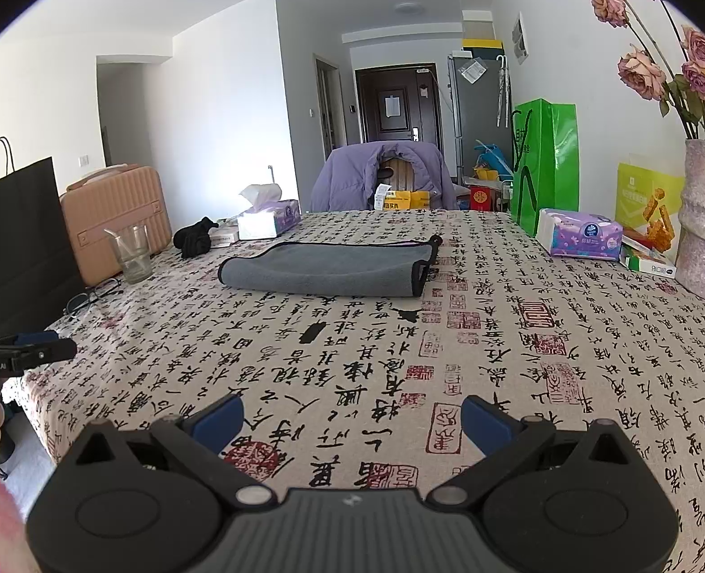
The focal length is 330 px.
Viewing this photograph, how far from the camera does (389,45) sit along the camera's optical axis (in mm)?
3913

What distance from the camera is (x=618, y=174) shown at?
0.537 meters

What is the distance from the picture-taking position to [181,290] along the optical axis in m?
0.499

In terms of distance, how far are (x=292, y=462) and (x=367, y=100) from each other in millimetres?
5190

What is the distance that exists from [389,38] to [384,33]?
14.5cm

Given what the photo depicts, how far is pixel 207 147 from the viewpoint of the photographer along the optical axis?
10.049ft

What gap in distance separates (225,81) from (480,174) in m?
2.559

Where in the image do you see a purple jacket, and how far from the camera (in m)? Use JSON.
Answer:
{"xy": [350, 174], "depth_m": 1.250}

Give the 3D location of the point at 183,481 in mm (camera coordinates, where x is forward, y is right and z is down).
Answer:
(51, -33, 37)

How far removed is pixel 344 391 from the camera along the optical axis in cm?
25.2

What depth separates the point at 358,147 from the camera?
4.099ft

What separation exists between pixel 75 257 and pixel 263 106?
276.5cm

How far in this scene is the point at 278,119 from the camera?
277.5cm

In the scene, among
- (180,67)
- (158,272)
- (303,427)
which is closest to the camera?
(303,427)

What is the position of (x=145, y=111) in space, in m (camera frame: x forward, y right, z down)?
(3.030, -2.452, -2.165)

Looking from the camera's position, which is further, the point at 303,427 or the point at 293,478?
the point at 303,427

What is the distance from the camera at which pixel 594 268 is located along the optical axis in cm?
42.0

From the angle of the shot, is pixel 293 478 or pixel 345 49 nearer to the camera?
pixel 293 478
